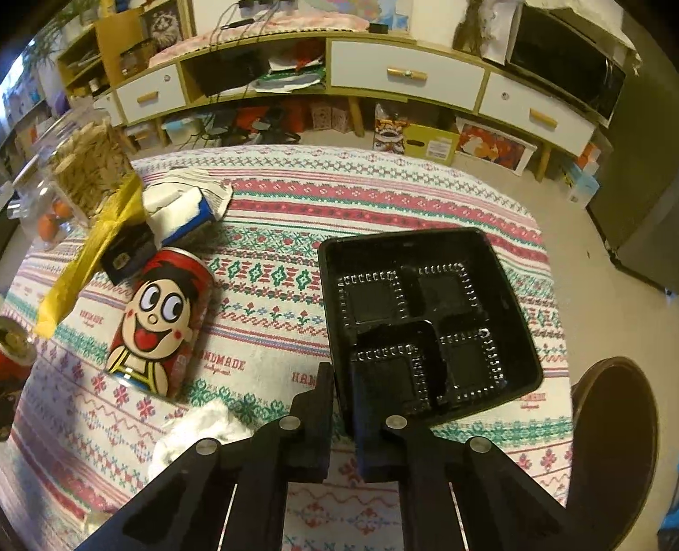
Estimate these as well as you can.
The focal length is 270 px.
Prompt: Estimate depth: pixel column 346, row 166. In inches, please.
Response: Looks like 10.1 in.

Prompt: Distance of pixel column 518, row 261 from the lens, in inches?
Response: Maybe 8.1 in.

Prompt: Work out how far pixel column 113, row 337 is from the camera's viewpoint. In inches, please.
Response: It's 6.0 in away.

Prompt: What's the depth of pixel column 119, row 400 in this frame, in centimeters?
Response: Somewhere near 13.0 cm.

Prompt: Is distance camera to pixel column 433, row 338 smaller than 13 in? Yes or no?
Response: yes

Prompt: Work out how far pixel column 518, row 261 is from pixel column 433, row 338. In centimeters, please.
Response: Straight line: 13.7 cm.

